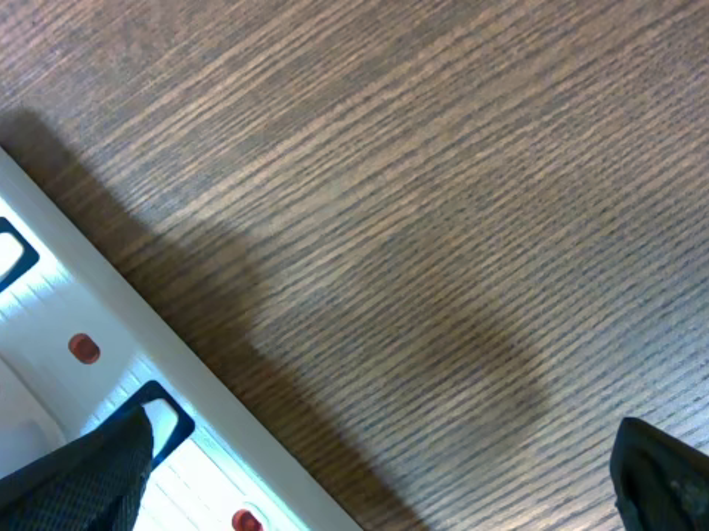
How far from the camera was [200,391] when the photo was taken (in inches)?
4.56

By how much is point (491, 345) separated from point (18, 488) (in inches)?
3.66

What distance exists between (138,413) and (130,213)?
6.0cm

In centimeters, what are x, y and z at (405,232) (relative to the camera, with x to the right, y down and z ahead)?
(1.3, -0.8, 11.9)

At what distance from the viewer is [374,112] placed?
119 millimetres

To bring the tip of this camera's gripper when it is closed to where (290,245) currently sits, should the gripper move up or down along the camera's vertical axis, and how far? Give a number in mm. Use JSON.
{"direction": "up", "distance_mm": 40}

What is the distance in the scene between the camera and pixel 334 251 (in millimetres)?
122

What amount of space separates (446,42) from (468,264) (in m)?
0.055

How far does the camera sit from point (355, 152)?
0.120m

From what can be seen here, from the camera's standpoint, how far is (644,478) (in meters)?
0.081

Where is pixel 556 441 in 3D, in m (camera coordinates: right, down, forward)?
(0.049, 0.043, 0.113)

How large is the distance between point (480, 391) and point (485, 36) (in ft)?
0.285

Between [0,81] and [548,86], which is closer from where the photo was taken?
[548,86]

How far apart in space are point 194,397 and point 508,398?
0.074 meters

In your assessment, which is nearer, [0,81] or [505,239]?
[505,239]

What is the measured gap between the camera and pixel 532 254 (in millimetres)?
114

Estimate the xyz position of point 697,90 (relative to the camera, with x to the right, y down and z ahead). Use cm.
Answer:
(8.1, -4.1, 10.7)

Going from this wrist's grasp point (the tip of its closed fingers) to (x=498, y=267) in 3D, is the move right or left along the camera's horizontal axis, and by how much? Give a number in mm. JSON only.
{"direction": "right", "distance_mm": 30}

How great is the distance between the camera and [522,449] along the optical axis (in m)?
0.115

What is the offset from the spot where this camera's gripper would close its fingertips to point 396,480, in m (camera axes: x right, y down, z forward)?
(0.005, 0.020, 0.025)

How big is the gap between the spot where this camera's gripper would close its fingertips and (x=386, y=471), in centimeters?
3.1

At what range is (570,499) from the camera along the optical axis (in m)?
0.113

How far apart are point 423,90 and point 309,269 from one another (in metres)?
0.053

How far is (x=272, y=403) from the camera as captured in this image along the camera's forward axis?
126 millimetres
